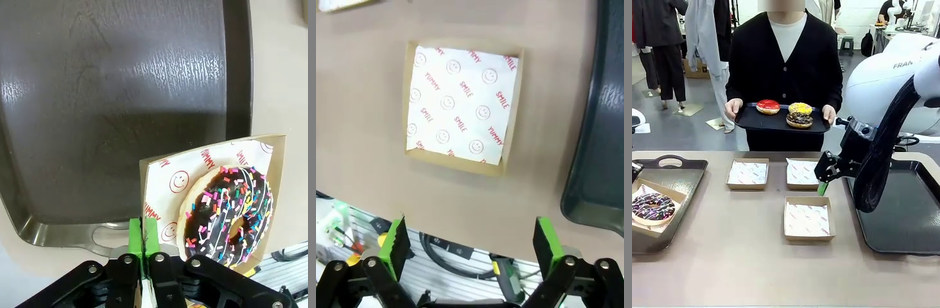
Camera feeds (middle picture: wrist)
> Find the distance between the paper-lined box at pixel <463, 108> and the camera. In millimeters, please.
275 millimeters or so.
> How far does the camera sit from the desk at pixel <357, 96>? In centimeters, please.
The camera is 31.3 centimeters from the desk at pixel <357, 96>.
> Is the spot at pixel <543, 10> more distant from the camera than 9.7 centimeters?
yes
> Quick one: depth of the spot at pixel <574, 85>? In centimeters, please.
Estimated at 23.0 centimeters.
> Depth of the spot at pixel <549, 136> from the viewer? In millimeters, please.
It's roughly 257 millimeters from the lens.
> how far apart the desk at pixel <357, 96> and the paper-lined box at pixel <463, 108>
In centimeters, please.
Around 16.8 centimeters.
